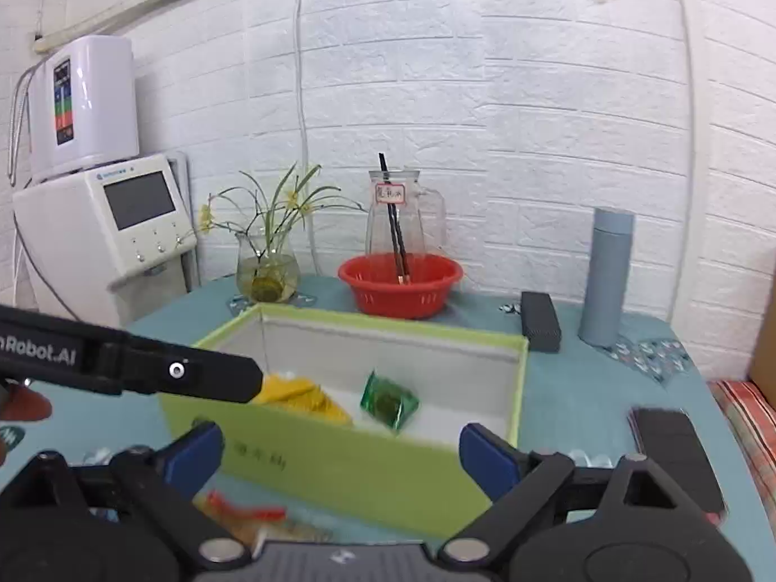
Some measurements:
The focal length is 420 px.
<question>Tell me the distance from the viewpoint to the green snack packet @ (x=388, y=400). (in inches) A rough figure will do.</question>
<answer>Depth: 15 in.</answer>
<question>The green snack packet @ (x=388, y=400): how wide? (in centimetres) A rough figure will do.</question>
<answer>Around 5 cm, I'd say.</answer>
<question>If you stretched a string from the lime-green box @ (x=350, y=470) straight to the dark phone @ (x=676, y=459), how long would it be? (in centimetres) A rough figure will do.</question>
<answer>The distance is about 30 cm.</answer>
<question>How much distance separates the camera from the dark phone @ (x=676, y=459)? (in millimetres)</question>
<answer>Around 282 mm.</answer>
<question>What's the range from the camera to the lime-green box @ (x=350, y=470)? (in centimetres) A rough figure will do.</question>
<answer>It's roughly 26 cm from the lens.</answer>
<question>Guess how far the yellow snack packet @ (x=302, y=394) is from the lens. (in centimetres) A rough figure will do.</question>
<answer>The yellow snack packet @ (x=302, y=394) sits about 38 cm away.</answer>
